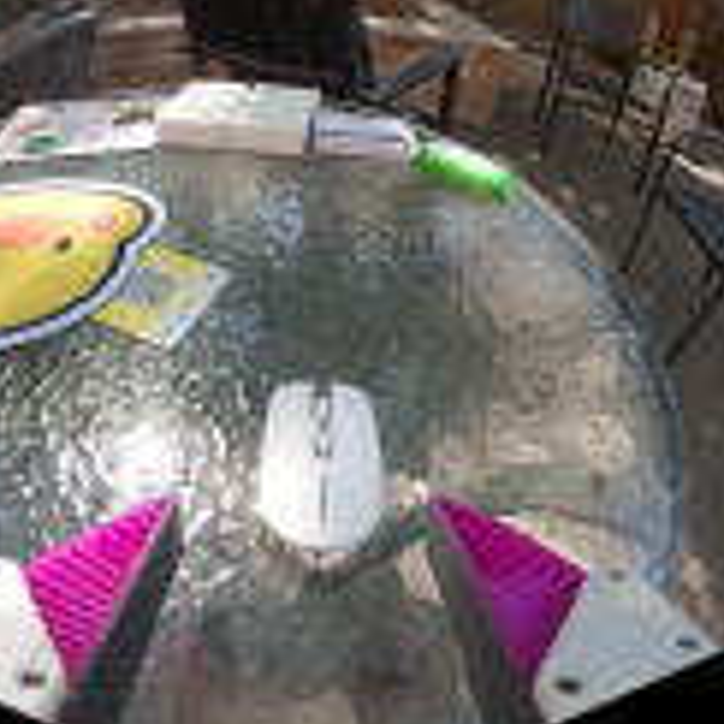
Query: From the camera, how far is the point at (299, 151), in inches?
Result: 18.4 inches
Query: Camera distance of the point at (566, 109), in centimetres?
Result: 284.7 centimetres
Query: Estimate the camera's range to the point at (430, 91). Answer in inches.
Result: 90.6 inches
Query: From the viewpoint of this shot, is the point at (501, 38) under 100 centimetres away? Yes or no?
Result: no
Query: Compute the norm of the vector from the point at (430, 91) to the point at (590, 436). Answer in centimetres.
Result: 243.2 centimetres
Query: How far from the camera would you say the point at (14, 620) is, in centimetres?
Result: 7.5 centimetres
